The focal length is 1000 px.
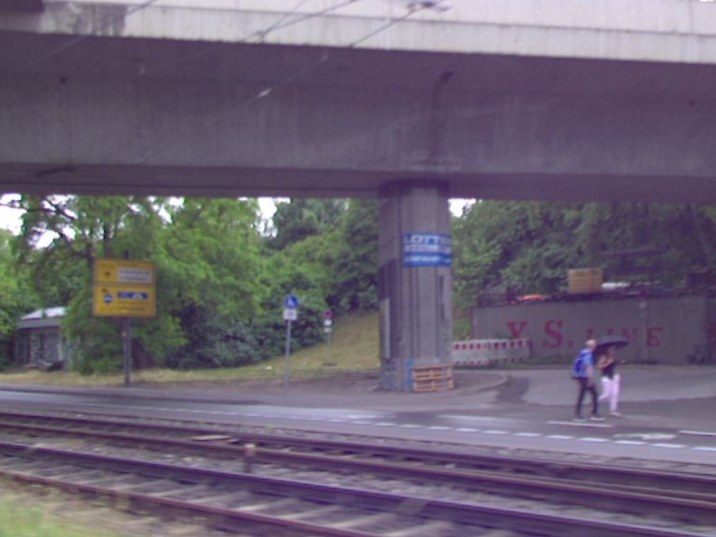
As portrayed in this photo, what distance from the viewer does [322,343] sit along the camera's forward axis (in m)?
60.5

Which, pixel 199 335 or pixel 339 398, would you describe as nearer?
pixel 339 398

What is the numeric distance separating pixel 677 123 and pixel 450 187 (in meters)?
7.17

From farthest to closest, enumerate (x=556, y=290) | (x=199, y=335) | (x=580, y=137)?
(x=199, y=335)
(x=556, y=290)
(x=580, y=137)

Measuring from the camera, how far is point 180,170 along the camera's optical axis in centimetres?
2859

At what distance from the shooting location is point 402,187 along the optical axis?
3115cm

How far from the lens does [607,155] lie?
30148mm

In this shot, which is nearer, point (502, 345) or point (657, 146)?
point (657, 146)

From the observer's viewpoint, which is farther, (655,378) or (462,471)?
(655,378)

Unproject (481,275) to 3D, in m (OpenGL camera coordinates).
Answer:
(7.48, -0.40, -59.94)

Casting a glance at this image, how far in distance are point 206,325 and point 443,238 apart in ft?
99.0

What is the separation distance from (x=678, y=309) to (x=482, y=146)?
12853mm

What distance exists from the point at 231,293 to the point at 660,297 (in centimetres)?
2038

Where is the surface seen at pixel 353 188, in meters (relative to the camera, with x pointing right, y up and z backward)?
(-0.08, 2.38, -31.06)

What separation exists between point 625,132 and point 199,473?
2132 centimetres

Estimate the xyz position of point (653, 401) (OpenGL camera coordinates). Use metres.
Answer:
(8.23, -3.57, -27.14)

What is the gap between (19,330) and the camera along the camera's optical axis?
240 feet

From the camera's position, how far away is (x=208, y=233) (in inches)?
2053

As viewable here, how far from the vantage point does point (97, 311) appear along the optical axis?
148ft

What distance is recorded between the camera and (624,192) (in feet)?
108

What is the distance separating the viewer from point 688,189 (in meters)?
32.2

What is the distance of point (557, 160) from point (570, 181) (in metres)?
0.80

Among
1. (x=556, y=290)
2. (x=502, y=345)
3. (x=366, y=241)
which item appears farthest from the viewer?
(x=366, y=241)
